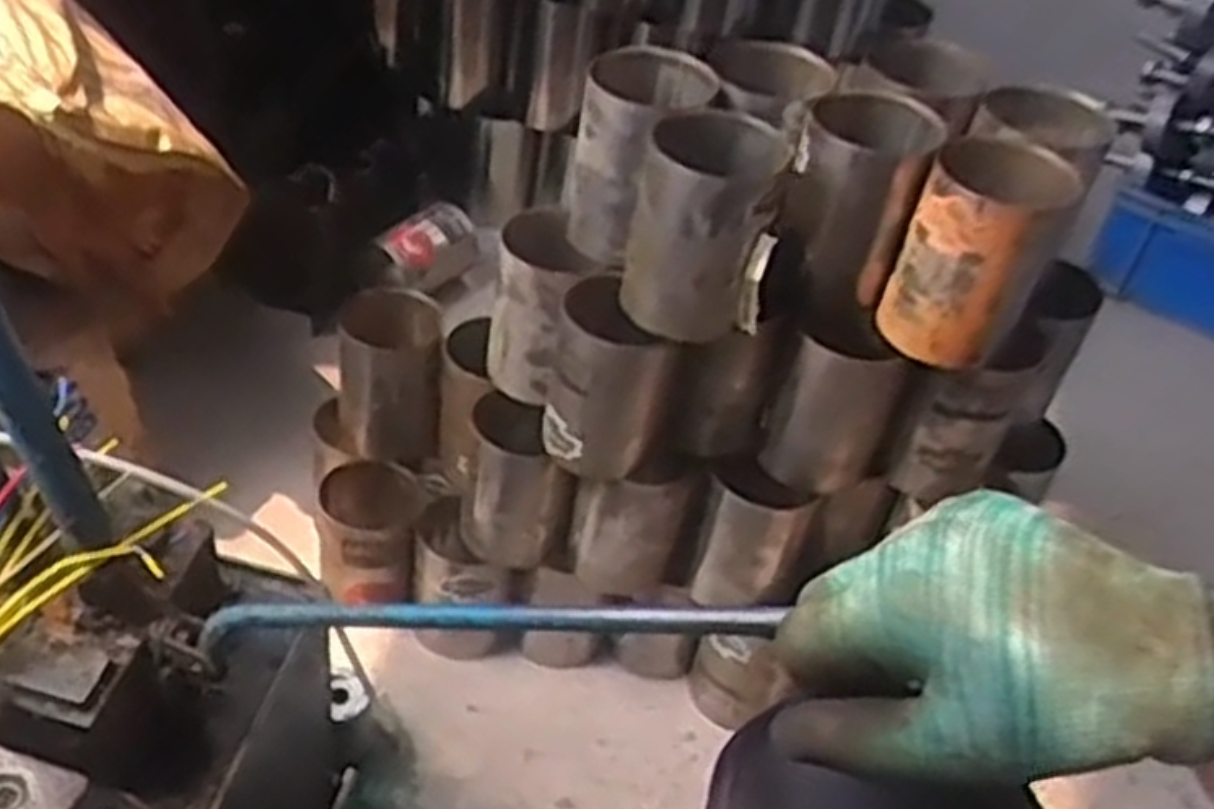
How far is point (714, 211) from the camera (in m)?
0.824
